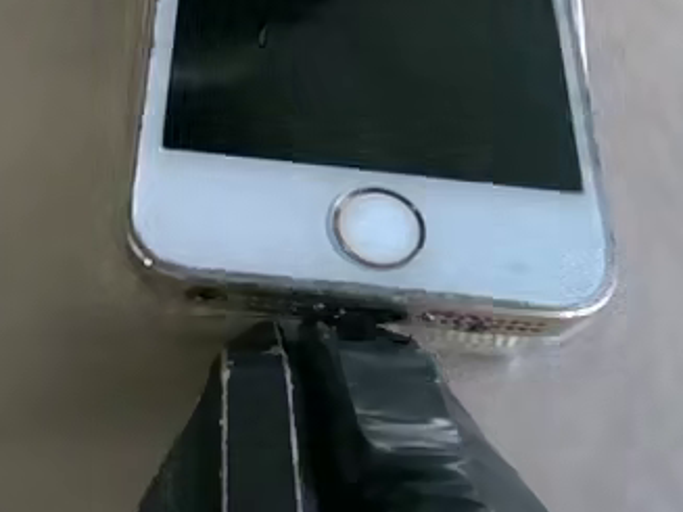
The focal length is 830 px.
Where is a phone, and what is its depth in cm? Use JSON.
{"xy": [366, 134], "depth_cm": 9.9}
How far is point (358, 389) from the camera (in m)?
0.073
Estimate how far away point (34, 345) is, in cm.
9.9
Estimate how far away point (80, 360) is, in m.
0.099
